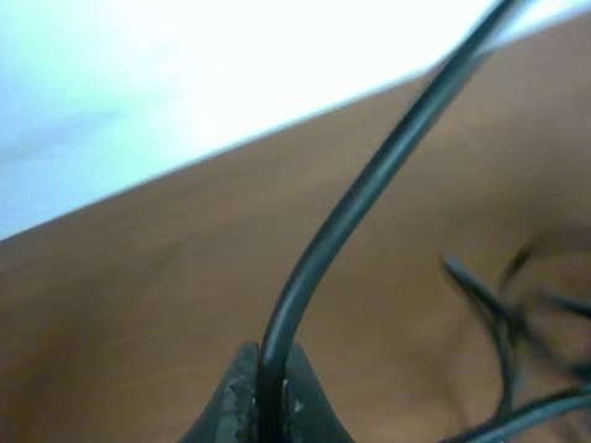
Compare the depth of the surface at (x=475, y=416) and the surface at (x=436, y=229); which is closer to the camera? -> surface at (x=475, y=416)
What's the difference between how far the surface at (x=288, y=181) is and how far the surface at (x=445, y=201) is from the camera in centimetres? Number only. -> 9.3
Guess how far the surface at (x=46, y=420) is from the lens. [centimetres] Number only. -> 42.1
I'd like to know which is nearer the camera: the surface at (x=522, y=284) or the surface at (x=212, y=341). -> surface at (x=522, y=284)
